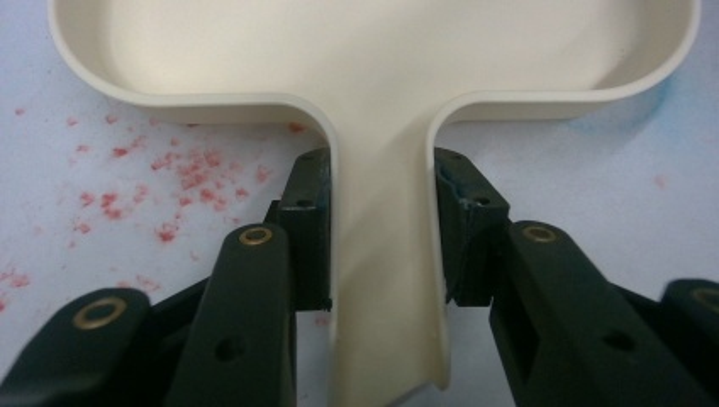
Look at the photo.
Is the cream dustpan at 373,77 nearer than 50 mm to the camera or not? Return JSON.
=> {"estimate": false}
